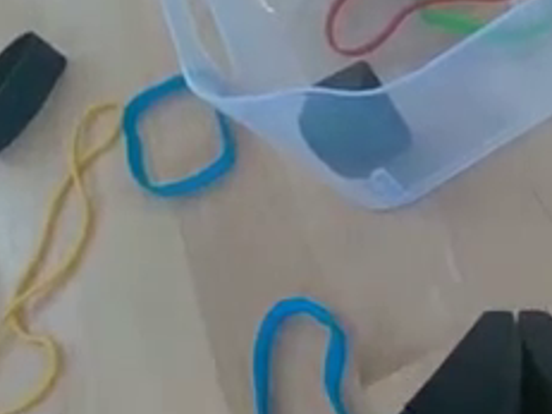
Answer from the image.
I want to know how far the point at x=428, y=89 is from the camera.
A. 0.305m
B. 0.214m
B.
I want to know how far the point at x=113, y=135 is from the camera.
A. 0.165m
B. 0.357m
B.
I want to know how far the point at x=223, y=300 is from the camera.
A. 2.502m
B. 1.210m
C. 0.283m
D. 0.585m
C.
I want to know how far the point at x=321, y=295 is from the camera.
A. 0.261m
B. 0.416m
A.
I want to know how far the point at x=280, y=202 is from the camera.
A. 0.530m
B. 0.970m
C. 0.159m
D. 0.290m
D.
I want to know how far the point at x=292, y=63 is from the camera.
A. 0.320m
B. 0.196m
A.
